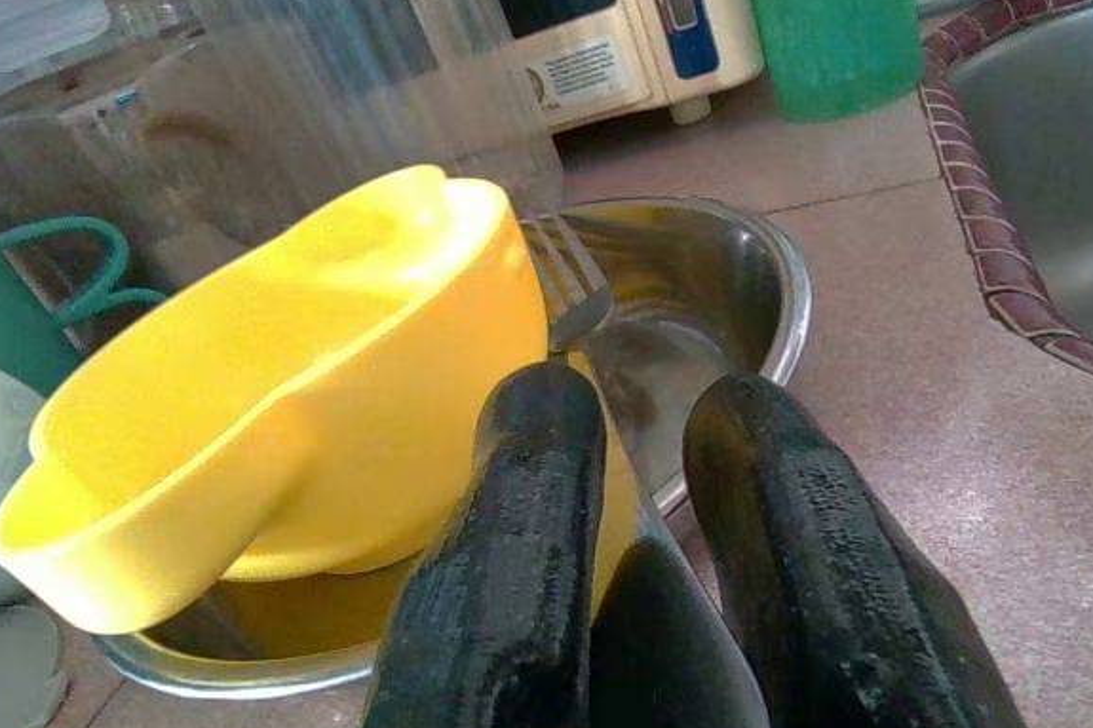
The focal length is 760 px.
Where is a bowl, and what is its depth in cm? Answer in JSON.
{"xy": [270, 413], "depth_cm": 11.6}
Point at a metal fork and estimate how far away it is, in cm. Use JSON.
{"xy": [576, 287], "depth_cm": 20.2}
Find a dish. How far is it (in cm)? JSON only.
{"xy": [744, 305], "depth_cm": 17.7}
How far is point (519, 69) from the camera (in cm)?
28.3
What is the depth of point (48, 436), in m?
0.145
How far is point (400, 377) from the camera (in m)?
0.129
